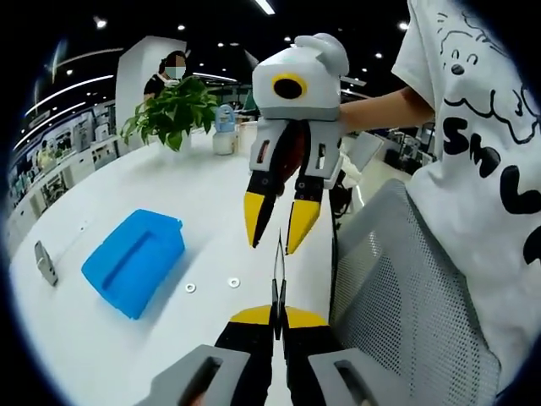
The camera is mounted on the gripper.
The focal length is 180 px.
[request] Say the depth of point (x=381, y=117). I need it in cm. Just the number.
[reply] 20.9
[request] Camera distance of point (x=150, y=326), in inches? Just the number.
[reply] 5.9
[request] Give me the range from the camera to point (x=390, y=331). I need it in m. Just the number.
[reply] 0.148
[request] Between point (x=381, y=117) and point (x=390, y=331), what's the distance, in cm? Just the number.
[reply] 29.6
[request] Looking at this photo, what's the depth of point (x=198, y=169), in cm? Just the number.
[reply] 53.5
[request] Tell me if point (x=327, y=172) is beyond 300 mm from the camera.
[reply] no
